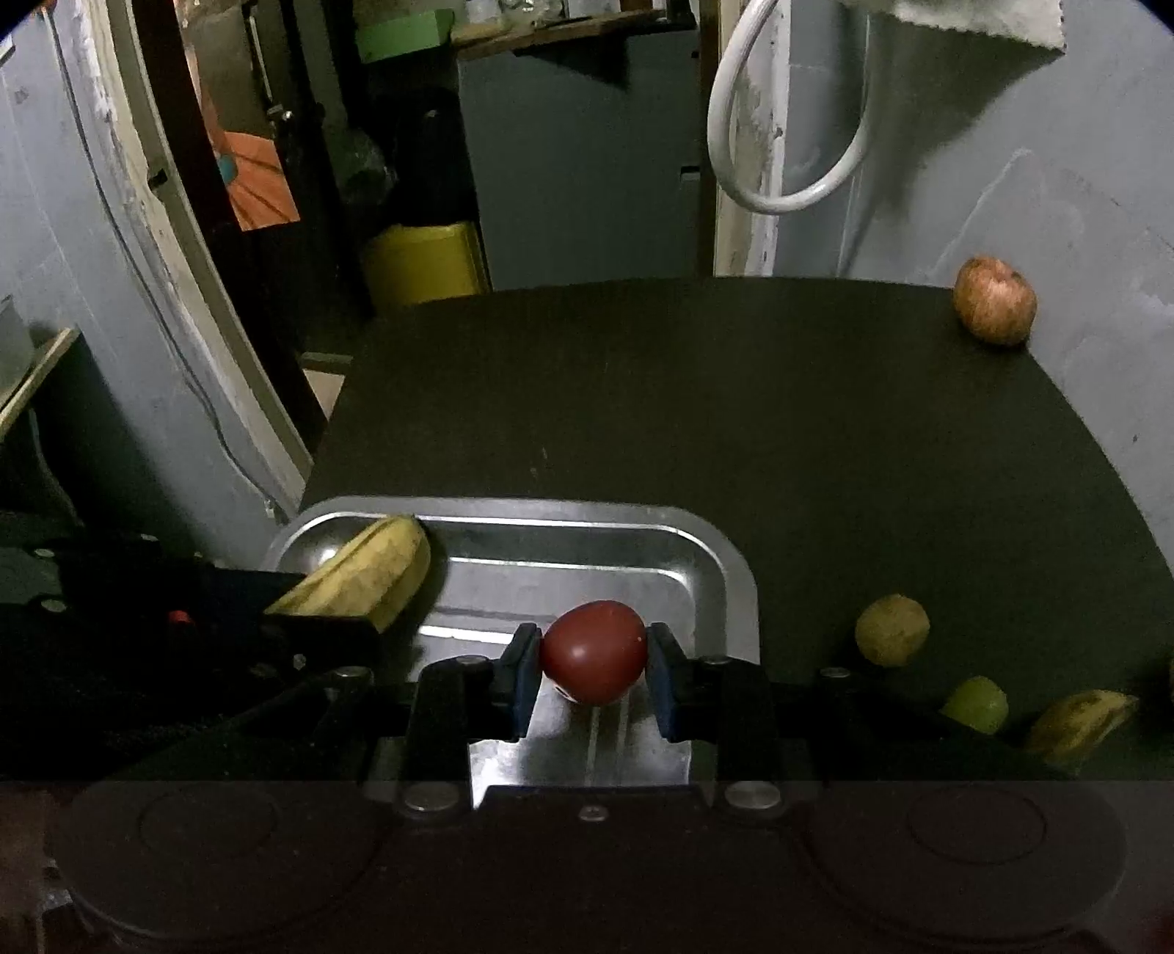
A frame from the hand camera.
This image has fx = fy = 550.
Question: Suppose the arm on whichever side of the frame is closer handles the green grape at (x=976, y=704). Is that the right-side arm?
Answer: yes

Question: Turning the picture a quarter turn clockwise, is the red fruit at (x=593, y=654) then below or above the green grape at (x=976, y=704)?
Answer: above

